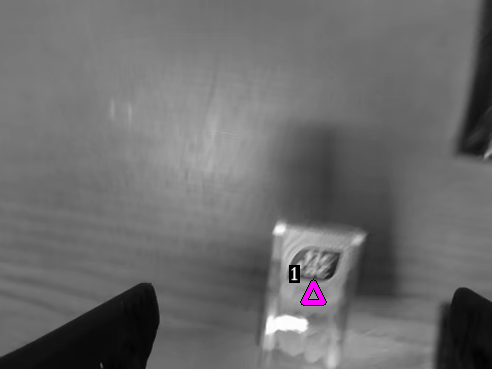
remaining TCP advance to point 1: 3.4 centimetres
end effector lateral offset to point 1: Right 0.5 centimetres
